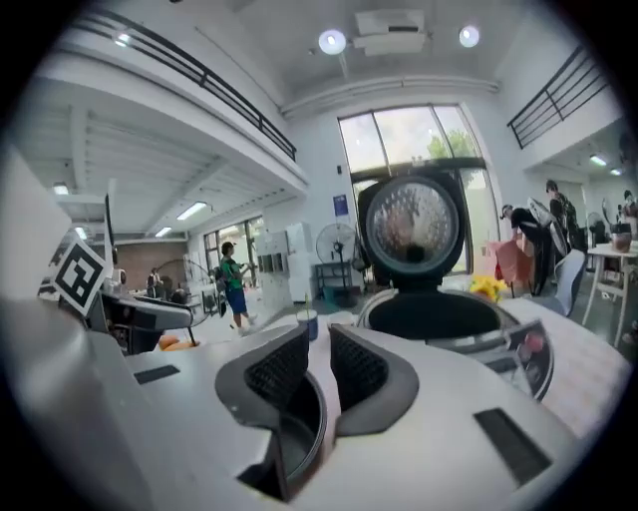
Operator: How far does the camera sit from point (x=258, y=146)? A rough figure will do.
Robot: 1.8 metres
Operator: please estimate depth for point (x=249, y=217)
A rough figure will do.
Robot: 4.2 metres
Operator: Point (x=249, y=217) and point (x=291, y=296): distance? A rough figure will do.
Robot: 2.7 metres
Operator: How far back from the lens is point (x=299, y=292)? A rough figure will do.
Robot: 3.1 metres
Operator: Is it point (x=291, y=296) or point (x=428, y=236) that's closer to the camera?
Robot: point (x=428, y=236)
Operator: From the camera, how far is point (x=384, y=144)? A rough figure will do.
Robot: 3.0 metres
Operator: Distance of point (x=344, y=276) from the lens? A rough figure will do.
Robot: 2.7 metres
Operator: In three-dimensional space, how far apart are point (x=344, y=276) and point (x=384, y=144)? A rough figure will do.
Robot: 3.3 metres
